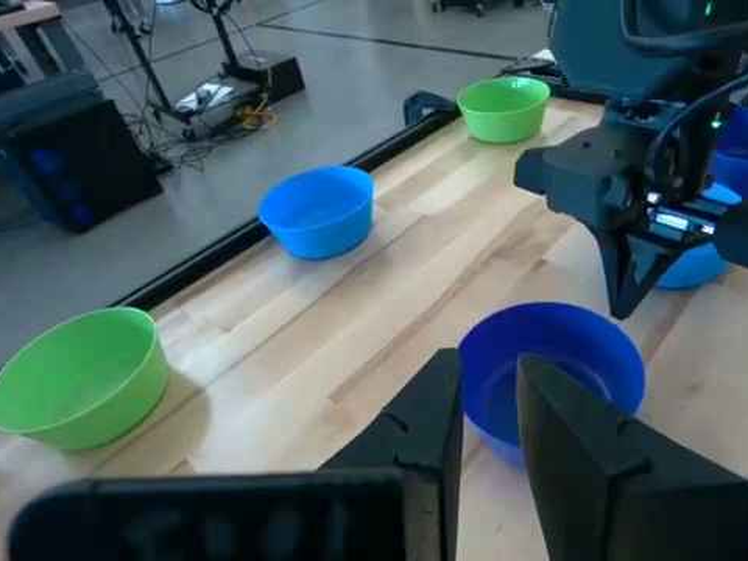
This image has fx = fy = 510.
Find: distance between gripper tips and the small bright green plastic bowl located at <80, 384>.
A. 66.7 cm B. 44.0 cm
B. 44.0 cm
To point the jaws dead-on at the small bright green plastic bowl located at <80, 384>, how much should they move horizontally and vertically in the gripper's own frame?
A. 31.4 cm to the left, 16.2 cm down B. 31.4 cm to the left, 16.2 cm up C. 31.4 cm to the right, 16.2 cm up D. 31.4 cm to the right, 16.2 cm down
A. 31.4 cm to the left, 16.2 cm down
